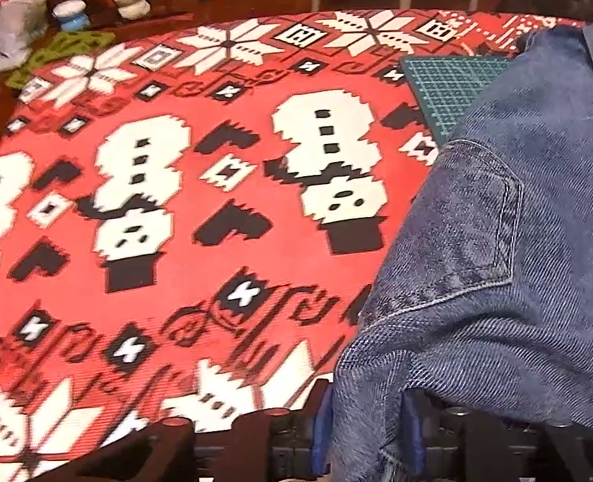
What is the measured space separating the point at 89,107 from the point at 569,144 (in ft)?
1.16

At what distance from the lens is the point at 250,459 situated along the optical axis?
0.08 meters

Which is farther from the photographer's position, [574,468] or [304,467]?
[304,467]

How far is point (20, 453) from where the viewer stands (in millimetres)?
193

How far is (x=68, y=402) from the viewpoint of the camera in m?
0.21

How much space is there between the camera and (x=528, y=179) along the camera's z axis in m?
0.20

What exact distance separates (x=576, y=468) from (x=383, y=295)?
118mm

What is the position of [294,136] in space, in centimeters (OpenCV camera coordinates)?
(-0.3, -7.1, 30.6)

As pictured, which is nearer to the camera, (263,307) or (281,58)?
(263,307)

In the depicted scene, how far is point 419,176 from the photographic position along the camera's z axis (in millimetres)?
282

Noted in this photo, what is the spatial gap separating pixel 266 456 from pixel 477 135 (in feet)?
0.67

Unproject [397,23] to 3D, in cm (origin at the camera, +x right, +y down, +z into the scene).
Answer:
(8.8, -20.8, 39.6)

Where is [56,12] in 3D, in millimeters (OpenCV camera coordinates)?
(-932, -866, 1416)

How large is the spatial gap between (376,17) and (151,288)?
323mm

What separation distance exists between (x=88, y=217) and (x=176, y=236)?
68 mm

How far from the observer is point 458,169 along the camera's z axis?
212 mm

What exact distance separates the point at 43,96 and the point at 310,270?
1.020 ft

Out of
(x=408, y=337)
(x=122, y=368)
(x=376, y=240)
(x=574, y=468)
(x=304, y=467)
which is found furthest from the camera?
(x=376, y=240)

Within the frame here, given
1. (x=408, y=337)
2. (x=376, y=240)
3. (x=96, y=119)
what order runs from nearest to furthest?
(x=408, y=337) < (x=376, y=240) < (x=96, y=119)

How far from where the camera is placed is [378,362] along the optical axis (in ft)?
0.52

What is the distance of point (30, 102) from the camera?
0.36 m

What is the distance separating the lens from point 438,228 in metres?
0.19

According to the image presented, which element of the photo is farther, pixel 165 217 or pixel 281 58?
pixel 281 58
